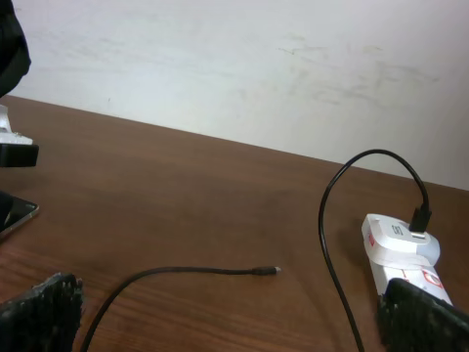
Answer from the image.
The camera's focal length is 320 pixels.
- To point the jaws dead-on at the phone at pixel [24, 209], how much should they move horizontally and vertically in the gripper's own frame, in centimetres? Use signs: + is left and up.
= 24.2, -11.6
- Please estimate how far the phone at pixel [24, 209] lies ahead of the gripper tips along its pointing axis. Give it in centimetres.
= 24.0
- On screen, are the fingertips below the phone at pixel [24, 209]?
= yes
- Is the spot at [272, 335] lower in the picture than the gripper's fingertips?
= yes
